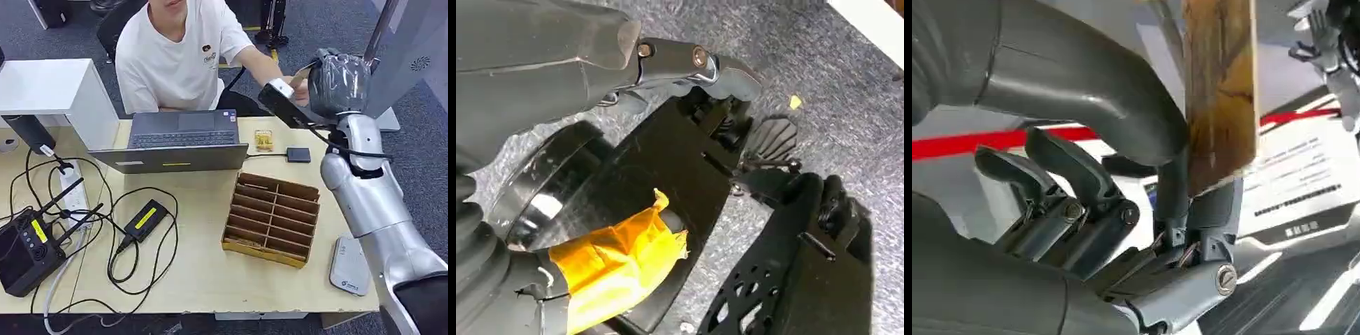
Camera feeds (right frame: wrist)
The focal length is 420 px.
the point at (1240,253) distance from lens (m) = 8.27
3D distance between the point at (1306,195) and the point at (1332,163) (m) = 0.77
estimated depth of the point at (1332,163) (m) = 6.86
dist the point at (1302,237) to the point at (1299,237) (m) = 0.06
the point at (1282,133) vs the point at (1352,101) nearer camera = point at (1352,101)
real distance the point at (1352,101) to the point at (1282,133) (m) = 6.01
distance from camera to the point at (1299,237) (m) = 7.44
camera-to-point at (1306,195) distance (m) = 7.24
